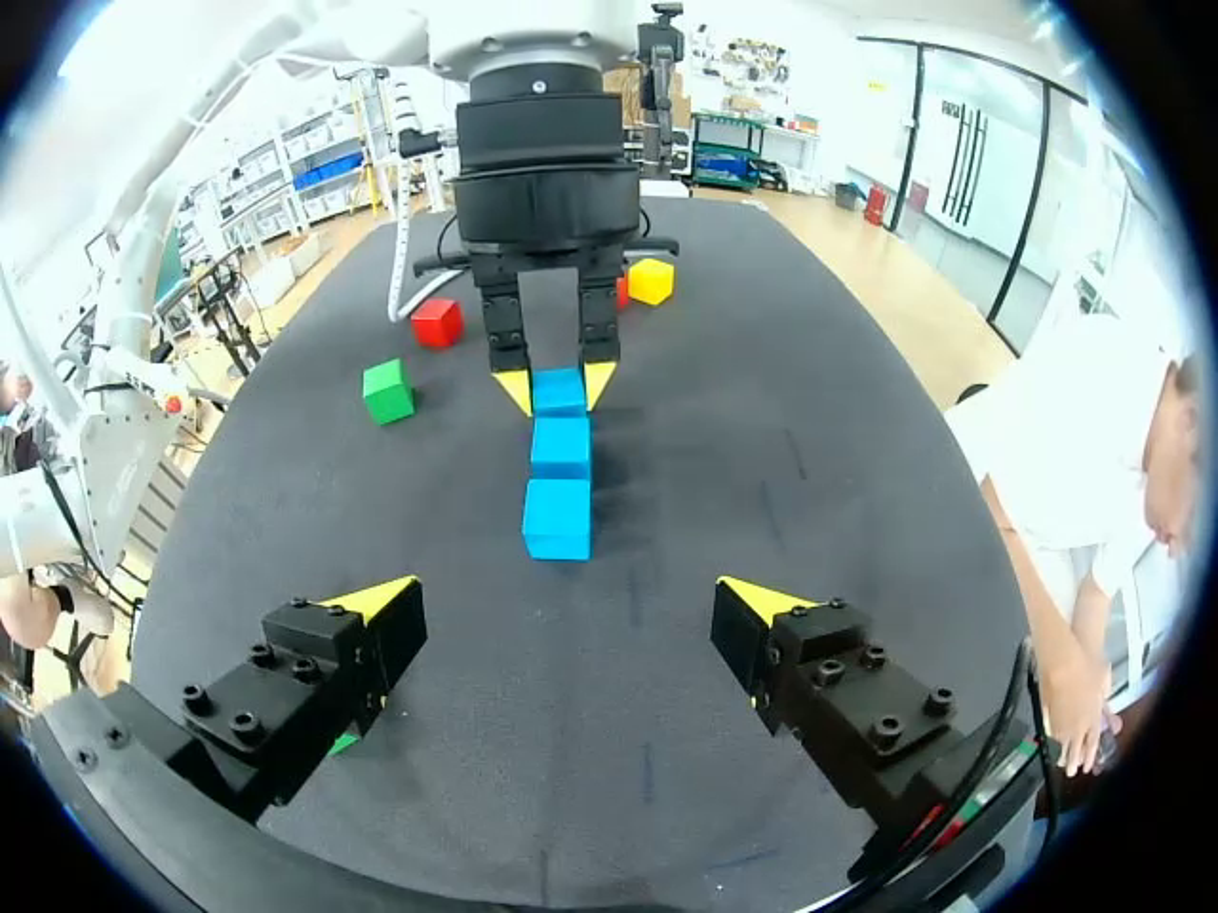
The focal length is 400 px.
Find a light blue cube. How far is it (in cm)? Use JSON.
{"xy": [560, 436], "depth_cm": 21.1}
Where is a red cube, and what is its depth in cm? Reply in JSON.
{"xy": [438, 322], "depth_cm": 29.7}
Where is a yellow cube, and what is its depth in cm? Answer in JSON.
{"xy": [653, 276], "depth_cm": 32.6}
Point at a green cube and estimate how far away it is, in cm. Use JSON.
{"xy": [387, 381], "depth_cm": 24.9}
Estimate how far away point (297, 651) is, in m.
0.056
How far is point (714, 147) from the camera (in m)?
2.896
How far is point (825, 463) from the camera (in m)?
0.227
